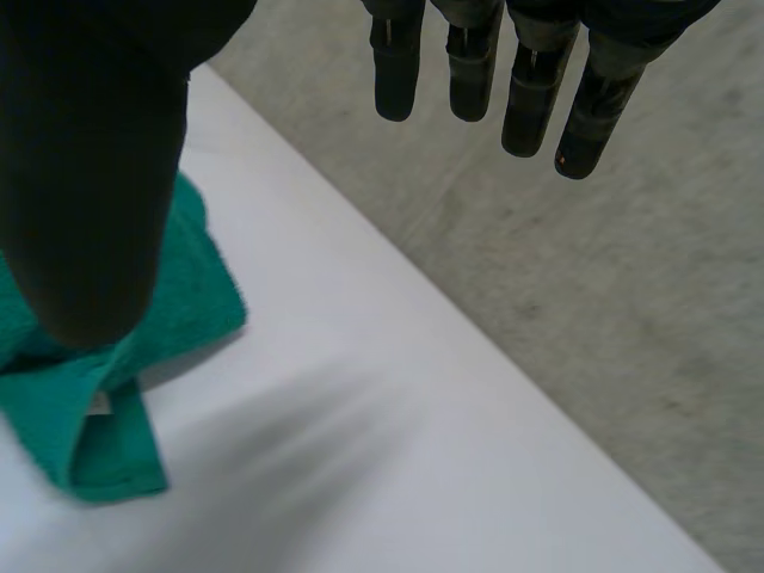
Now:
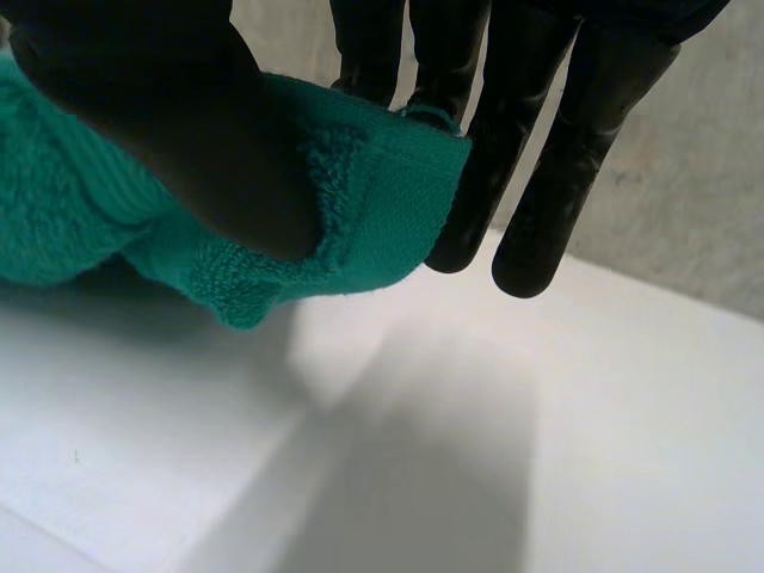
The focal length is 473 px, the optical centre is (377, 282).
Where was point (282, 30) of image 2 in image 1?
[437, 139]
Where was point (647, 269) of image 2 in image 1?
[661, 491]
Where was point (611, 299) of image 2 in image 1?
[617, 517]
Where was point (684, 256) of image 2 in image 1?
[699, 499]
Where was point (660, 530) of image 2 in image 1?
out of view
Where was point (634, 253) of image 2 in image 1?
[655, 473]
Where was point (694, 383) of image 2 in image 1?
out of view
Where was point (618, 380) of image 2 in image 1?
out of view
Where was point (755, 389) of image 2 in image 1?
out of view
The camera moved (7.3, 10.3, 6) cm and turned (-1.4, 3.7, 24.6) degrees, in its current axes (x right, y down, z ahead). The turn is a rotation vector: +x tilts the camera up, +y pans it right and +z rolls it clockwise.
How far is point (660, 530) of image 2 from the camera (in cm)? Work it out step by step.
In image 1: out of view, so can't triangulate
Estimated depth ≈ 18.9 cm
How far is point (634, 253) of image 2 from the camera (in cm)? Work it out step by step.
In image 1: (655, 473)
Lens distortion: small
Without the rotation = (655, 473) rotated by (1.4, -3.7, -24.6) degrees = (663, 333)
Parallax in y = 333 − 253 = 80 px
Pixels from centre = 333 − 282 = 51 px
Depth = (focal length × move down − pixels from centre × move ahead) ÷ parallax = (473 × 10.3 − 51 × 6) ÷ 80 = (4871.9 − 306) ÷ 80 = 4565.9 ÷ 80 = 57.1 cm
